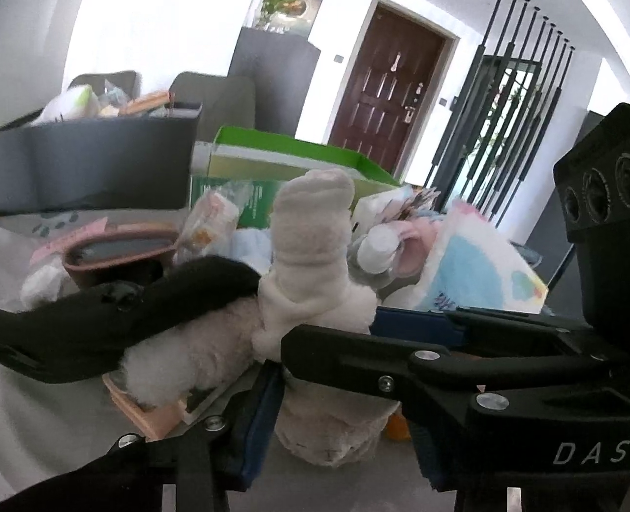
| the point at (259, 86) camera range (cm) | 124.8 |
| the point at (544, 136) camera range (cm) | 188.4 |
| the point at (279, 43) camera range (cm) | 115.0 |
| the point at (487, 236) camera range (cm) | 20.8 |
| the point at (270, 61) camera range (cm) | 119.2 |
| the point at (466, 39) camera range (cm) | 239.7 |
